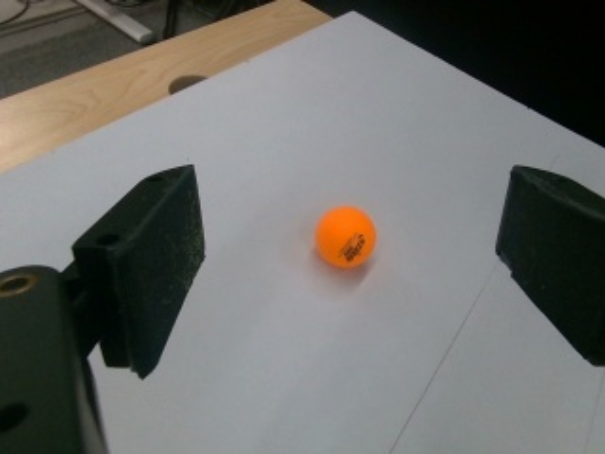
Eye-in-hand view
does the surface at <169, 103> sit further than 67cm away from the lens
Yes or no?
no
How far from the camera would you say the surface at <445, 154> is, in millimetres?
about 377mm
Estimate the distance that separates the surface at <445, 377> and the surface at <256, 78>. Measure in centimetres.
about 31.3cm
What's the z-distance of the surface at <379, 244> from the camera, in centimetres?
about 29.7cm
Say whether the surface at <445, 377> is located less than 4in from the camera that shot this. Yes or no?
no
